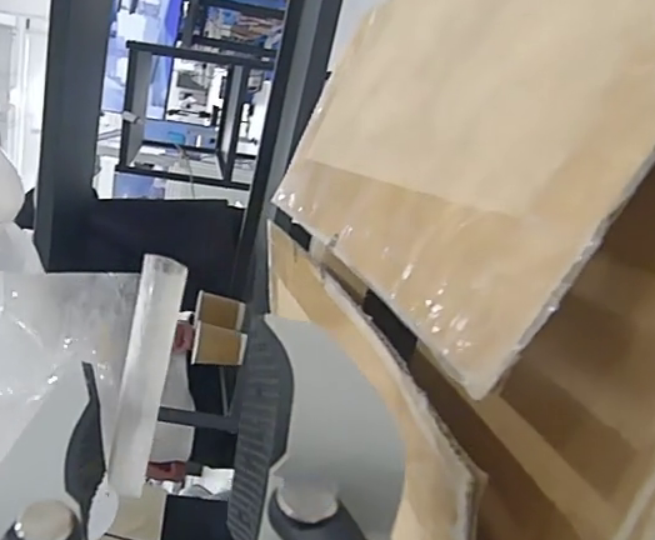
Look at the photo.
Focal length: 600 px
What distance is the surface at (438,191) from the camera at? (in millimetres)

181 millimetres

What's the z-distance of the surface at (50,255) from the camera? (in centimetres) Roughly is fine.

80 centimetres

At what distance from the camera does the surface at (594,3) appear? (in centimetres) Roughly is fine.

15 centimetres

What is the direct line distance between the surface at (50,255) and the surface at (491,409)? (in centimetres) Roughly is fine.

77 centimetres

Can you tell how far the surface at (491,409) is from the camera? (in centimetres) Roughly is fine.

17 centimetres

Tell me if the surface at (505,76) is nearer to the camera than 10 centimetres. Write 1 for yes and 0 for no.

0

